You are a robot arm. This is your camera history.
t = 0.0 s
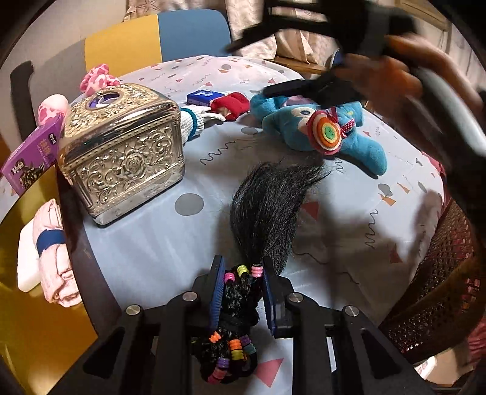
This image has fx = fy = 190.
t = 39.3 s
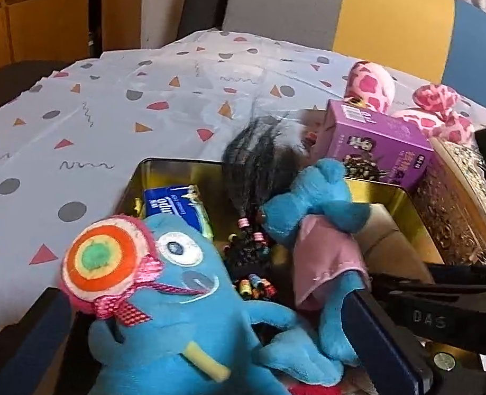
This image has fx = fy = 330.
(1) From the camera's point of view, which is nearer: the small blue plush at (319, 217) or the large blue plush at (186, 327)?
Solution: the large blue plush
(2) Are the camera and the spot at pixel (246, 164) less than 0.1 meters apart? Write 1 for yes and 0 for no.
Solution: 0
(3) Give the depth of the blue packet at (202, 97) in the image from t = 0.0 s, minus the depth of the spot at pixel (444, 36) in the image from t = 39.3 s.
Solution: -0.491 meters
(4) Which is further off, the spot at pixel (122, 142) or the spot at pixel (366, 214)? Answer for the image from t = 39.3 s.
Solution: the spot at pixel (122, 142)
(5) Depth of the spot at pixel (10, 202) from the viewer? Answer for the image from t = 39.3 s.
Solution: 0.290 meters
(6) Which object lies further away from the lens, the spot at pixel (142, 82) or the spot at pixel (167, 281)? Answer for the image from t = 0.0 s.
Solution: the spot at pixel (142, 82)
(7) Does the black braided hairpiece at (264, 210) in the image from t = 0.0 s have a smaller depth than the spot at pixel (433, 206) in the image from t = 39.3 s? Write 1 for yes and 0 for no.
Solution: 1
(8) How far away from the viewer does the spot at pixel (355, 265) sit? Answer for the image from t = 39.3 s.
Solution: 0.176 meters
